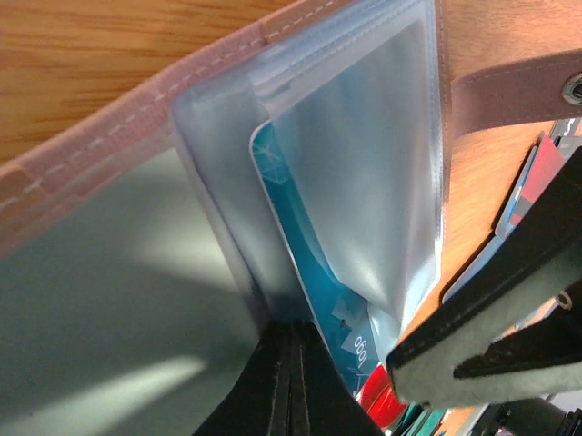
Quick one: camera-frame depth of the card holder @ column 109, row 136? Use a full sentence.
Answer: The distance between the lens and the card holder @ column 109, row 136 is 5.3 cm.
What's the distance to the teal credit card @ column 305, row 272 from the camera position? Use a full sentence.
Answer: The z-distance from the camera to the teal credit card @ column 305, row 272 is 7.2 cm.
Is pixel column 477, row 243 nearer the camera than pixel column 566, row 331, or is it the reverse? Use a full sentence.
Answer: Between pixel column 477, row 243 and pixel column 566, row 331, the lens is nearest to pixel column 566, row 331.
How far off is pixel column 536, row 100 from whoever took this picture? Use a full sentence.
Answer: From where the picture was taken, pixel column 536, row 100 is about 10.9 cm away.
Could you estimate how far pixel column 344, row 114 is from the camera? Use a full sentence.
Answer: Seen from the camera, pixel column 344, row 114 lies at a depth of 6.7 cm.
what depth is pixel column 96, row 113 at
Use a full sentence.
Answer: In camera coordinates, pixel column 96, row 113 has a depth of 5.1 cm.
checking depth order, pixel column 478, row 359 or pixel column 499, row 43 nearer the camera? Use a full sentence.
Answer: Of pixel column 478, row 359 and pixel column 499, row 43, the camera is closer to pixel column 478, row 359.
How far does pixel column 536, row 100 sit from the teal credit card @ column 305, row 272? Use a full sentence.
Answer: In the real scene, the teal credit card @ column 305, row 272 and pixel column 536, row 100 are separated by 9.5 cm, point to point.
